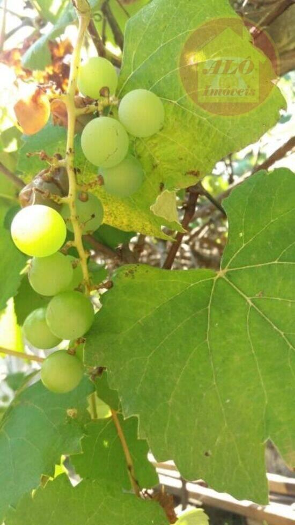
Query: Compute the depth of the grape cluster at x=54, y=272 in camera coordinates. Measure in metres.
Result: 0.262
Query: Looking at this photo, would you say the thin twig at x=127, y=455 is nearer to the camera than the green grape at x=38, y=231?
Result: No.
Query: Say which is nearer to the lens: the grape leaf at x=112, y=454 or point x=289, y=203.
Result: point x=289, y=203
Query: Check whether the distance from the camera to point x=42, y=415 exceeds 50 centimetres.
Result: No.
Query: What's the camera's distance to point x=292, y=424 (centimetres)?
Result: 25.6
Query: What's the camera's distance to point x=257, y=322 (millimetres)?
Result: 269
